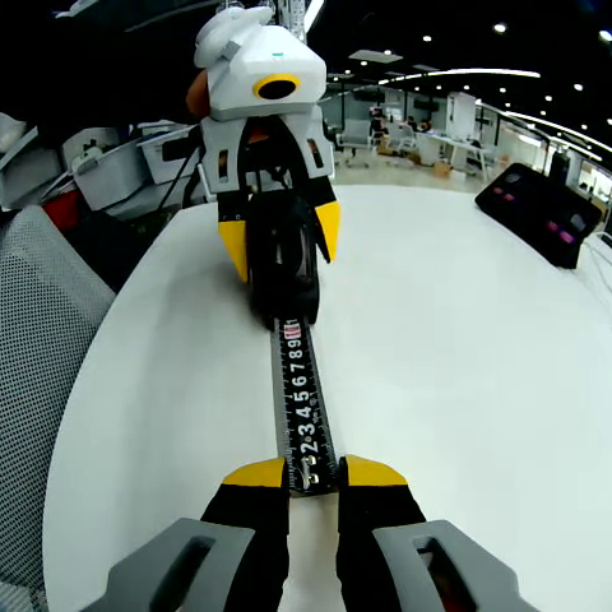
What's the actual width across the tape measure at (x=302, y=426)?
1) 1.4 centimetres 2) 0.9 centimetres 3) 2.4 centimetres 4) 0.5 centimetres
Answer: 3
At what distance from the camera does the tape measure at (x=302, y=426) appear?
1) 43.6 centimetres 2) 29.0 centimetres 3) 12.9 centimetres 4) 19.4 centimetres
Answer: 3
